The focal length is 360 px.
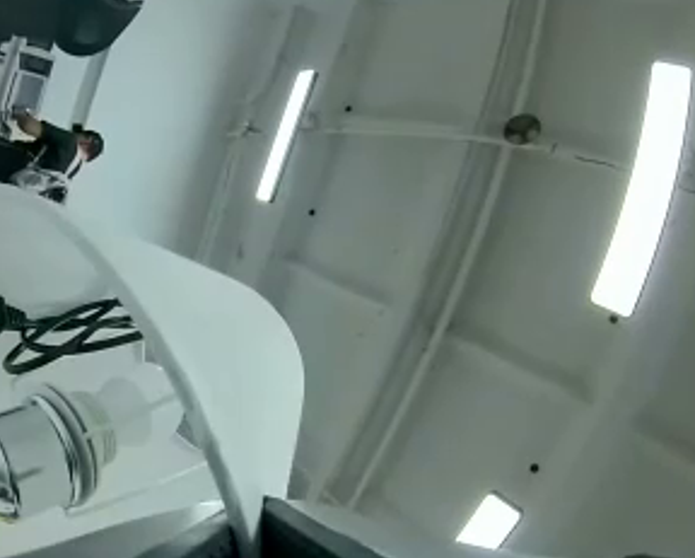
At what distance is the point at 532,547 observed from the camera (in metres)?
2.030

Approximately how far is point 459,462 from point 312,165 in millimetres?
2820

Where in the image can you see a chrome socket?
(37,448)

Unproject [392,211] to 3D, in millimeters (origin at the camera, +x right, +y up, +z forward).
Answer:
(369, 550, 3034)

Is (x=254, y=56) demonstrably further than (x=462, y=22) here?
Yes

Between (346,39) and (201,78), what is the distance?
61.08 inches

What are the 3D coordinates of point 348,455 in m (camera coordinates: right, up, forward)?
(0.052, -1.394, 2.730)

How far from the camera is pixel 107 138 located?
9.784 ft

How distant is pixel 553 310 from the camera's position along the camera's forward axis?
7.570ft

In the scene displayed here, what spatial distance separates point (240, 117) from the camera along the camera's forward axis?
385.3 centimetres

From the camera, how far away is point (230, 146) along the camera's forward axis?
3889 mm

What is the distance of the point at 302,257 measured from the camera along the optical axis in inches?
138.81

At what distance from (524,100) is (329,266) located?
2025 mm

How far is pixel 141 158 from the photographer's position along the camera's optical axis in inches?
129.01

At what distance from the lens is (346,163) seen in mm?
3406

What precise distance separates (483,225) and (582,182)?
2.349 ft

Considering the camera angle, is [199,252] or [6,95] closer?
[6,95]

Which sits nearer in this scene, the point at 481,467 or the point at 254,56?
the point at 481,467
